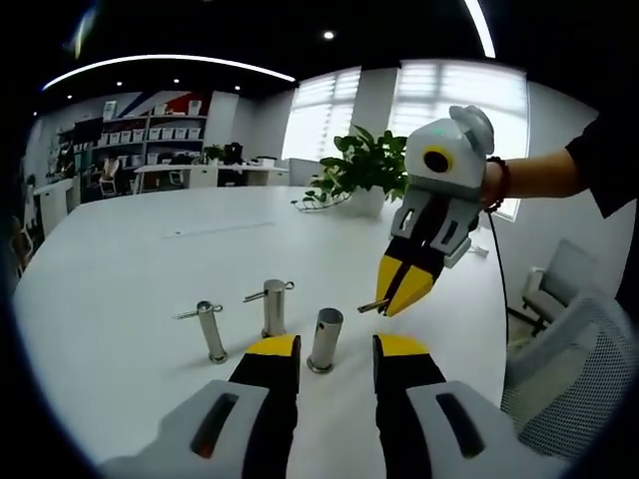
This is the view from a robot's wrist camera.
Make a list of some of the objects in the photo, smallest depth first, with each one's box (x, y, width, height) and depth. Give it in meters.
- green potted plant: [297, 126, 111, 91]; 0.732 m
- gray office chair: [289, 158, 34, 29]; 1.723 m
- white storage box: [162, 128, 13, 12]; 3.306 m
- white desk: [134, 164, 155, 30]; 3.486 m
- white storage box: [189, 100, 13, 16]; 3.546 m
- white storage box: [175, 128, 13, 12]; 3.573 m
- white storage box: [188, 128, 14, 12]; 3.859 m

